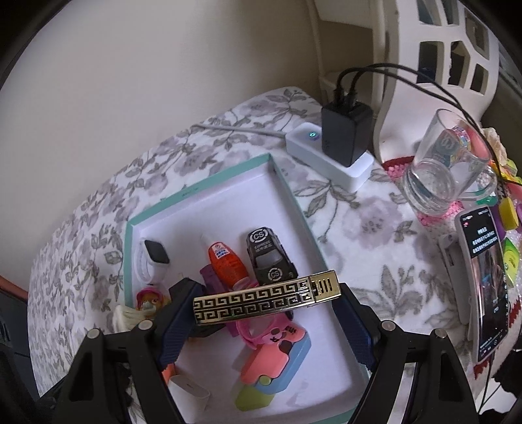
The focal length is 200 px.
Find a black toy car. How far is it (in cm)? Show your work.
Position in the image: (272, 265)
Edges: (251, 261), (284, 250)
Size in the image = sqrt((284 - 251)^2 + (261 - 250)^2) = 35 px
Real size ≈ 2.9 cm
Depth = focal length * real size / size in the image = 200 * 2.9 / 35 = 16.6 cm
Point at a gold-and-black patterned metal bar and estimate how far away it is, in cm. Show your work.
Position in the image: (319, 287)
Edges: (264, 285), (269, 314)
Size in the image = sqrt((269 - 264)^2 + (314 - 285)^2) = 29 px
Real size ≈ 1.5 cm
Depth = focal length * real size / size in the image = 200 * 1.5 / 29 = 10.3 cm
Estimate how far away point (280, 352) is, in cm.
14.2
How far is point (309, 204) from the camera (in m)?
0.223
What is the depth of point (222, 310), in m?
0.095
